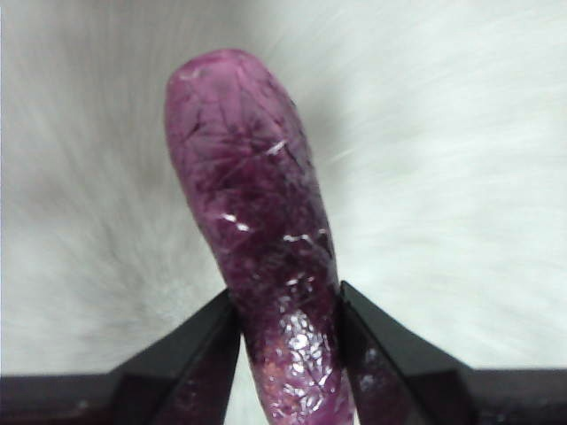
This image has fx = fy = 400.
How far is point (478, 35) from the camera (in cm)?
21.4
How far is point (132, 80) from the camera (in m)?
0.17
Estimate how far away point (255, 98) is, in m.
0.09
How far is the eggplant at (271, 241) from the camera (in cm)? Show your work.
Actual size ≈ 3.0 cm
Edge pixels: (217, 261), (327, 221)
Size in the image = sqrt((327 - 217)^2 + (261 - 221)^2) = 117 px
Depth = focal length * actual size / size in the image = 400 * 3.0 / 117 = 10.3 cm
